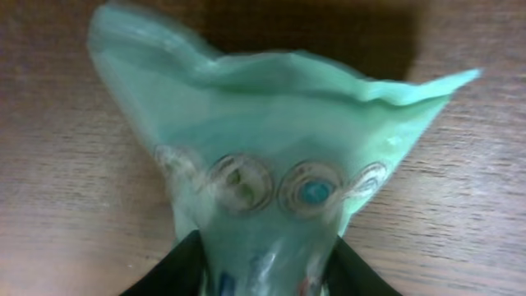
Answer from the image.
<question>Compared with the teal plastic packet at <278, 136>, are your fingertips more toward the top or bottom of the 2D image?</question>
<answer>bottom</answer>
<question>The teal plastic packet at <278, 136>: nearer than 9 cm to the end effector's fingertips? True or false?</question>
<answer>true</answer>
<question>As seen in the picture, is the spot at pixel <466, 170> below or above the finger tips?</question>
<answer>above</answer>
